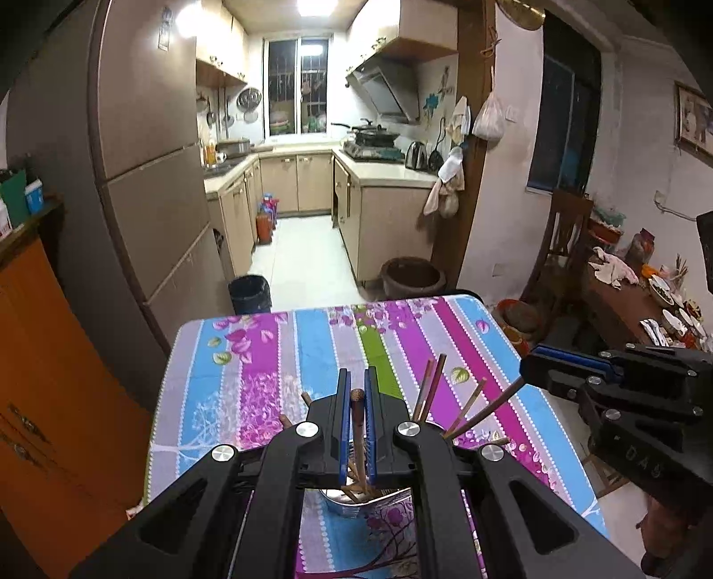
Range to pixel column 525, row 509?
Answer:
0.046 m
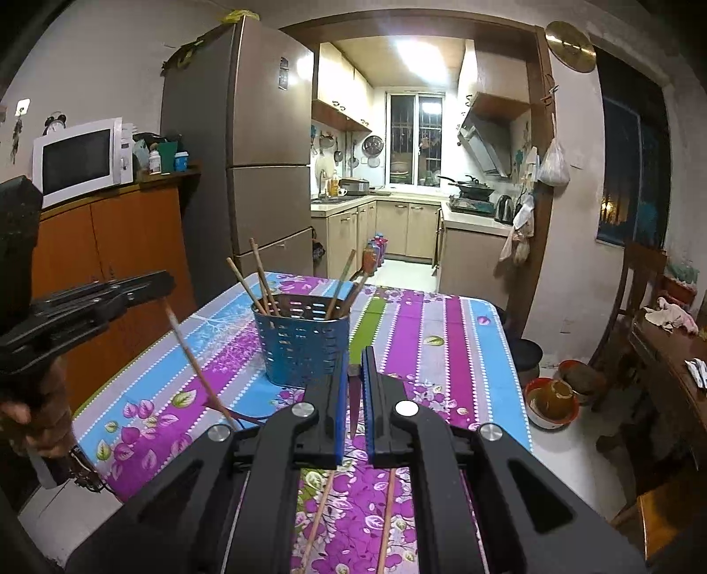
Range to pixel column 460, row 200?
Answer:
2.057 m
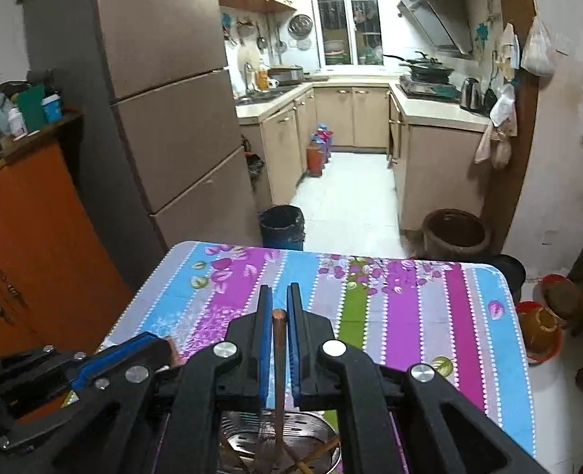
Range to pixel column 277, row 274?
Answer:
0.575 m
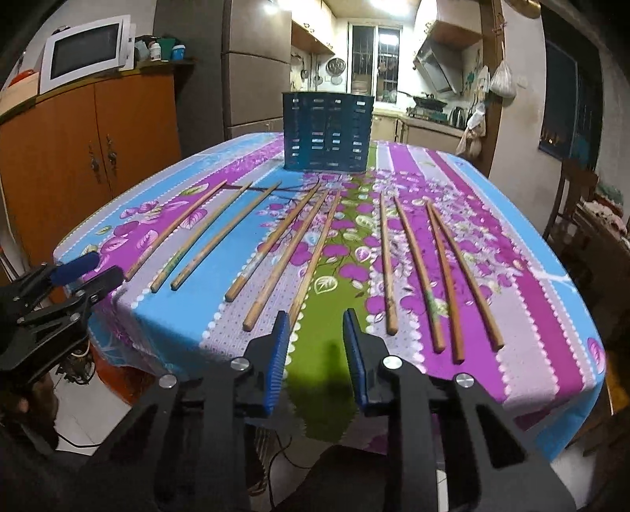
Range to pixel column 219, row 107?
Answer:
0.838 m
